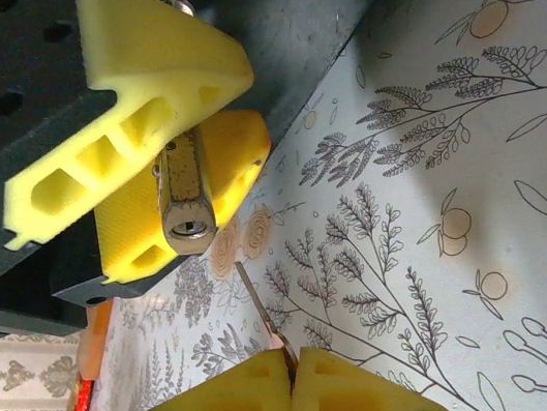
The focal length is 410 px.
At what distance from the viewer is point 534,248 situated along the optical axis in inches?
3.57

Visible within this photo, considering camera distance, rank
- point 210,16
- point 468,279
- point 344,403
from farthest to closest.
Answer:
point 210,16 > point 468,279 > point 344,403

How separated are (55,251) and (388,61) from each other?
131 mm

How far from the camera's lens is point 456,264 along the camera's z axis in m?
0.108

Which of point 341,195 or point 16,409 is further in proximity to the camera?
point 16,409

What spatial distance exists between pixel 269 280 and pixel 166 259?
0.247 feet

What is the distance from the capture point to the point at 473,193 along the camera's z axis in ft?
0.355

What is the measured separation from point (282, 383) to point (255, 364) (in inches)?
0.40

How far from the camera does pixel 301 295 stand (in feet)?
0.550

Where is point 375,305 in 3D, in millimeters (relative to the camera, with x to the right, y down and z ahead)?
(33, 33, 130)

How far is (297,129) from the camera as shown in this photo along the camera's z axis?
0.202 meters

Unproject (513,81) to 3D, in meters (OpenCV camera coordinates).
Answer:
(0.063, -0.033, 0.105)

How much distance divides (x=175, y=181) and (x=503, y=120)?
0.281 feet

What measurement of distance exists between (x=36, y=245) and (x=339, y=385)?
2.76 inches

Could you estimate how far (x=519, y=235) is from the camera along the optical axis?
0.310 ft

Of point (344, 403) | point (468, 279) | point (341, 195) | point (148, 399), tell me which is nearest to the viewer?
point (344, 403)

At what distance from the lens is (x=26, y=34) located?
0.266 ft

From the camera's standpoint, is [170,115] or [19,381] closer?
[170,115]

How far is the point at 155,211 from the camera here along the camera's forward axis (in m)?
0.113

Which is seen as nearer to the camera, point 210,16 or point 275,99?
point 210,16

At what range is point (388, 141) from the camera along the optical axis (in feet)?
0.467

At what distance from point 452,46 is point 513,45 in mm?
22

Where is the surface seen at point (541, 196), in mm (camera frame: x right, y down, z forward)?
(63, -2, 92)
